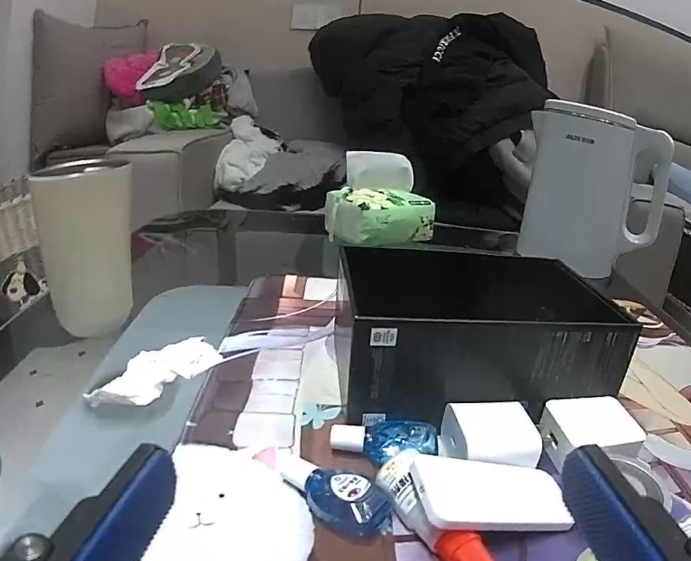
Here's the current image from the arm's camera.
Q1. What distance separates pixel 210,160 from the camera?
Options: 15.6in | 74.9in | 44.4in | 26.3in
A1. 44.4in

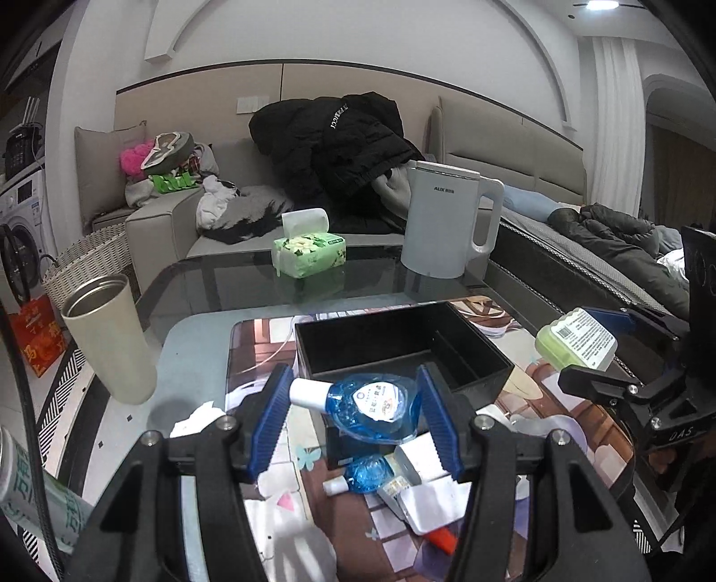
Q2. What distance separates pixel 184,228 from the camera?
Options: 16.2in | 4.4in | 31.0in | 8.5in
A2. 31.0in

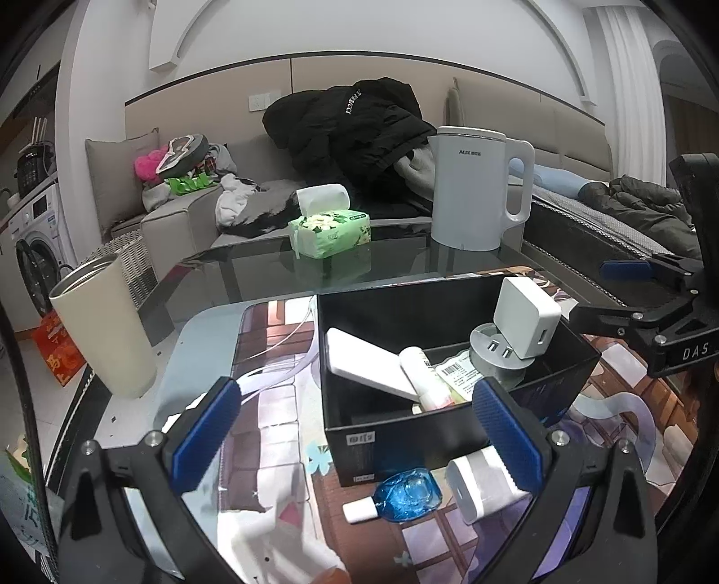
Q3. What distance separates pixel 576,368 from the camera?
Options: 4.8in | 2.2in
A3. 4.8in

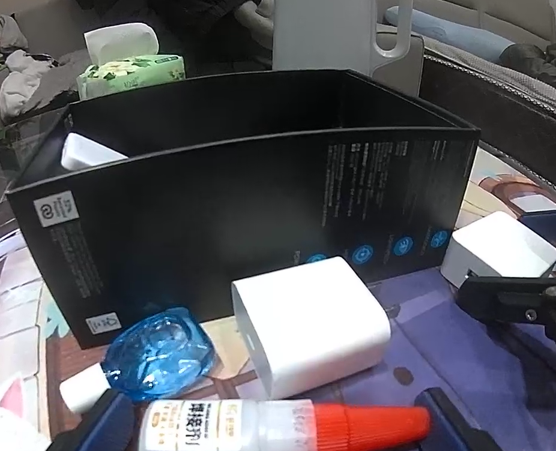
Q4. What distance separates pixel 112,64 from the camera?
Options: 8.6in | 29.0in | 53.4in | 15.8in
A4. 15.8in

